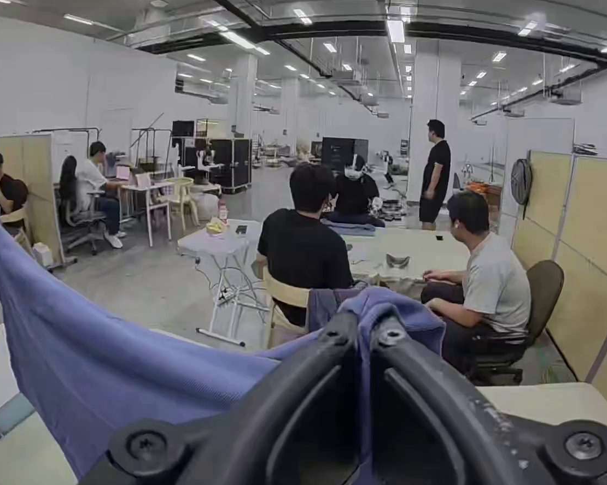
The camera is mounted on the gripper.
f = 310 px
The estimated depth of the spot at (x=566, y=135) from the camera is 214.8 centimeters.
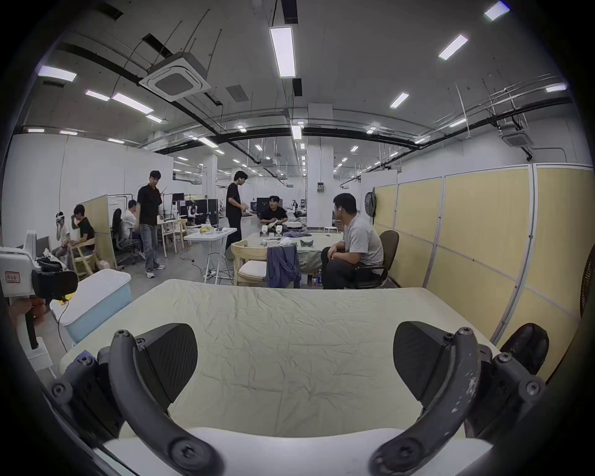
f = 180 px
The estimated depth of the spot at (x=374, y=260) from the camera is 141.1 centimeters.
